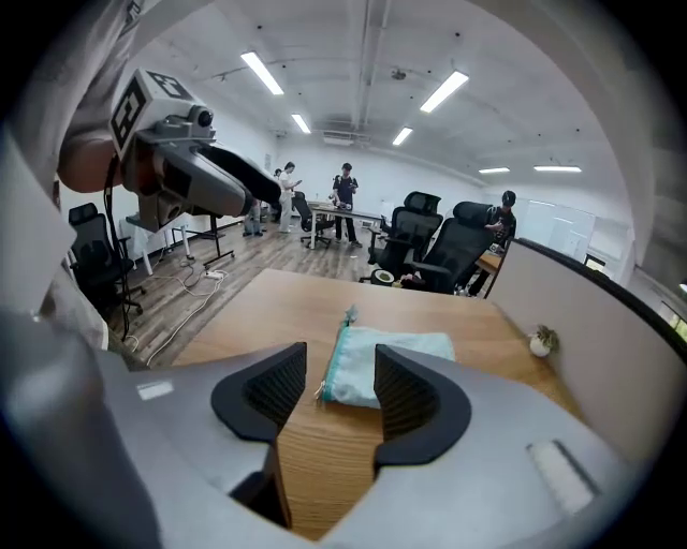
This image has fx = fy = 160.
Is the camera closer to the pouch at pixel (x=355, y=366) than to pixel (x=364, y=249)? Reply YES or NO.
Answer: YES.
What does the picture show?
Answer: A fisheye view from a gripper shows a light blue pouch on a wooden table in an office-like room, with black chairs and people in the background.
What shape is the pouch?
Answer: The pouch is flat and roughly rectangular.
Tell me whether pixel (x=356, y=125) is closer to the camera than pixel (x=456, y=340). Reply YES or NO.
Answer: NO.
depth of pixel (x=291, y=295)
[mm]
Answer: 386
What's the depth to pixel (x=236, y=252) in mm?
Answer: 2420
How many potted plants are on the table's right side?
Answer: There is one small potted plant.
